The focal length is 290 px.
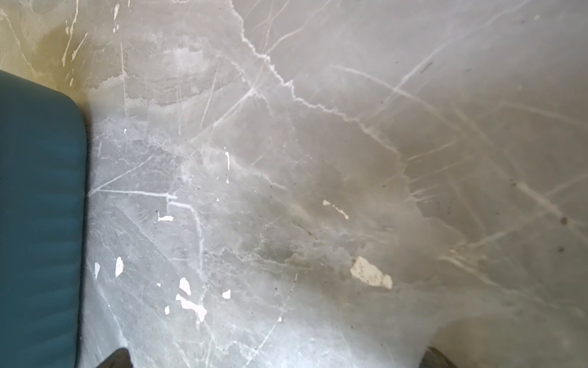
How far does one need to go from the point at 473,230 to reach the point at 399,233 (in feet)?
0.070

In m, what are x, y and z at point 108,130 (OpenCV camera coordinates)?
(-0.130, -0.034, 0.195)

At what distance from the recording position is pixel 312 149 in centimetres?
12.3

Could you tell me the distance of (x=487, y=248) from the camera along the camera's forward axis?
94mm

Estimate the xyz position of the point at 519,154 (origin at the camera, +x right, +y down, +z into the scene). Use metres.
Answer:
(0.065, -0.008, 0.092)

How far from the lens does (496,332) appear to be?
0.091m

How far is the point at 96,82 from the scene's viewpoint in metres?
0.205

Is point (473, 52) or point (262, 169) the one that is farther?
point (262, 169)

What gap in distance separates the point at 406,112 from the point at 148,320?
170mm

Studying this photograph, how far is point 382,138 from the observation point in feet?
0.363

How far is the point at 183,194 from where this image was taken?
6.18 inches

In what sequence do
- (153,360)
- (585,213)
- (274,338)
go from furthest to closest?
(153,360)
(274,338)
(585,213)

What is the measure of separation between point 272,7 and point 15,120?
175 mm

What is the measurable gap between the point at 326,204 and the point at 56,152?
0.197m

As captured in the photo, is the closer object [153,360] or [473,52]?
[473,52]

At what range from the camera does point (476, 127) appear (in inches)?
3.85

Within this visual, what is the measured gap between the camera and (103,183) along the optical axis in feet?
0.637

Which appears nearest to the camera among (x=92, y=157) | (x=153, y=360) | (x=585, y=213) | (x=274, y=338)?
(x=585, y=213)

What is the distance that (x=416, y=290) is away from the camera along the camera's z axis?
0.334 feet

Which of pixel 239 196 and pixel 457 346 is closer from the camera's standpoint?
pixel 457 346

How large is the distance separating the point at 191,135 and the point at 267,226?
0.067 m

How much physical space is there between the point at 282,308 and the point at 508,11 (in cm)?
12.3

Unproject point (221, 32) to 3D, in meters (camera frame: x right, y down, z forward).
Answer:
(-0.038, -0.072, 0.151)
